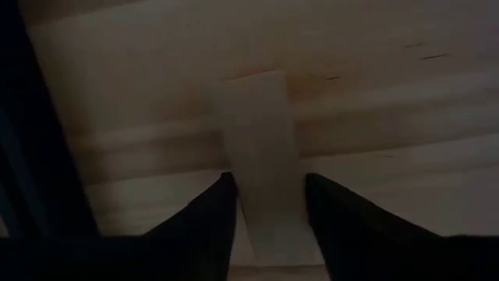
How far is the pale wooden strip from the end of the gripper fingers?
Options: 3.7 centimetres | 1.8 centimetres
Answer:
1.8 centimetres
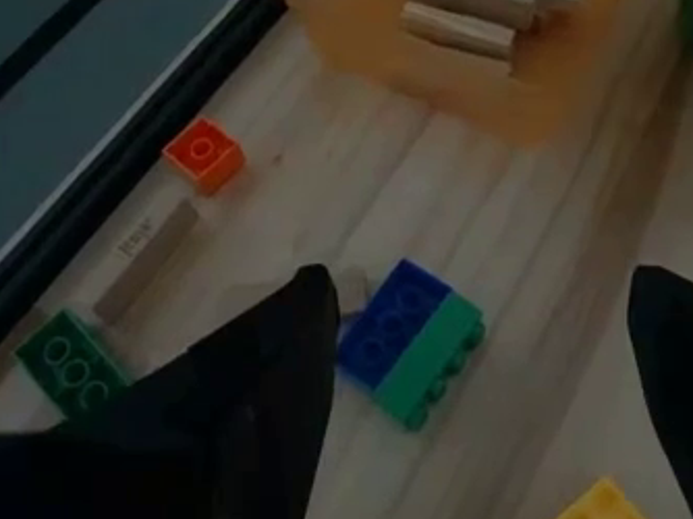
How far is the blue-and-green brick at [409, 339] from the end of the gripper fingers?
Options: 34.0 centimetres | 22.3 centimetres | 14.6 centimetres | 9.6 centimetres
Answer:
22.3 centimetres
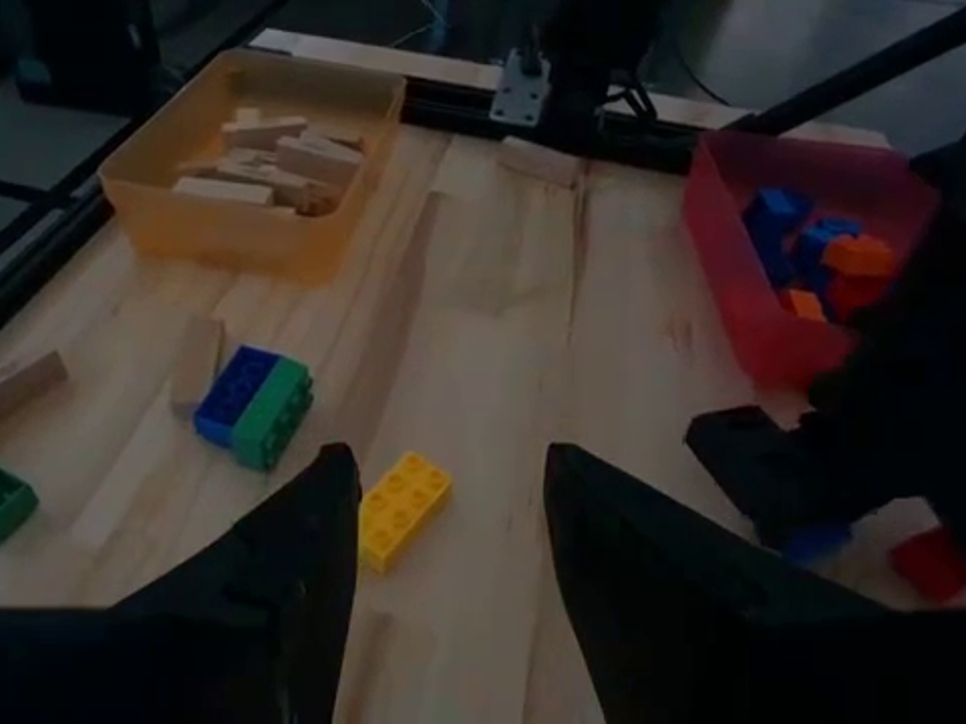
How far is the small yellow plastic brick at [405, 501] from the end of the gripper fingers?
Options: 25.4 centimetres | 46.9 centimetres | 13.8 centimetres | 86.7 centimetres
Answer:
25.4 centimetres
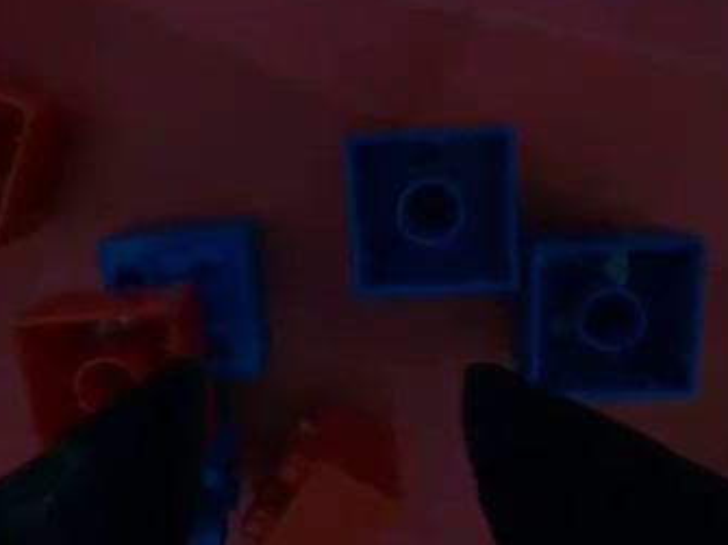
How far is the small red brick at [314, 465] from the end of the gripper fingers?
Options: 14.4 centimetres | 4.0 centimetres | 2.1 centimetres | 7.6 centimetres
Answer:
4.0 centimetres
